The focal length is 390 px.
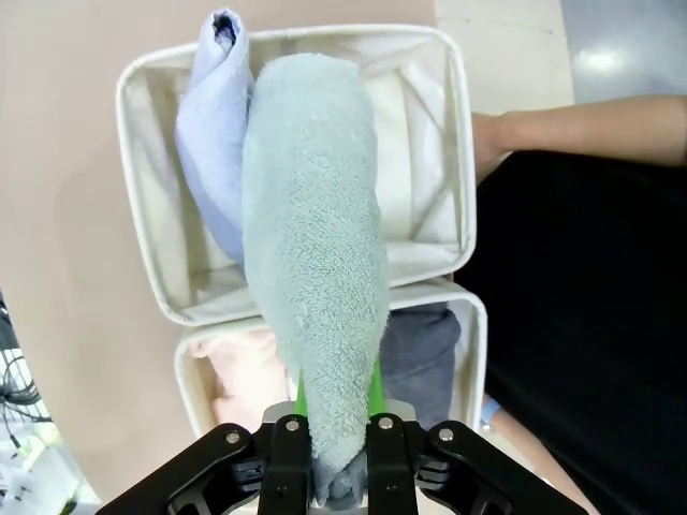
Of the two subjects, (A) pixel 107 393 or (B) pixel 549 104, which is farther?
(B) pixel 549 104

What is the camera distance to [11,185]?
343mm

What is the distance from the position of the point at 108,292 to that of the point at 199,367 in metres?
0.161

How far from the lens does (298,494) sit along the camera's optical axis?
0.250 feet

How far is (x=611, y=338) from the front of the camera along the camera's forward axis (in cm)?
28.2

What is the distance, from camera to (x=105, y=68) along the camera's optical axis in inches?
13.21

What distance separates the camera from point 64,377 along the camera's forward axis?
0.418 metres

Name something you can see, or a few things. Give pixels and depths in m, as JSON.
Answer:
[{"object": "bare forearm", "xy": [581, 126], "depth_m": 0.350}]

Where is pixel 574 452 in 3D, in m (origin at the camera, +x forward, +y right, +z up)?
(0.302, 0.224, -0.181)

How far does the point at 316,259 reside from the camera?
0.439 feet

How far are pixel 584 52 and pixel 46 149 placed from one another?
75.01 inches

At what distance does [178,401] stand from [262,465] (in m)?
0.426

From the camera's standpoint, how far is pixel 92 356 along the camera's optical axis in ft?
1.374

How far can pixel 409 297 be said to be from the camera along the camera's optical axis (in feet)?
1.075

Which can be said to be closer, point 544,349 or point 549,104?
point 544,349

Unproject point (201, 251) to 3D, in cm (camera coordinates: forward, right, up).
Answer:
(40.5, -15.4, 1.5)

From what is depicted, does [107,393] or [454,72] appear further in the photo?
[107,393]

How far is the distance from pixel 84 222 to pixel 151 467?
36.3cm
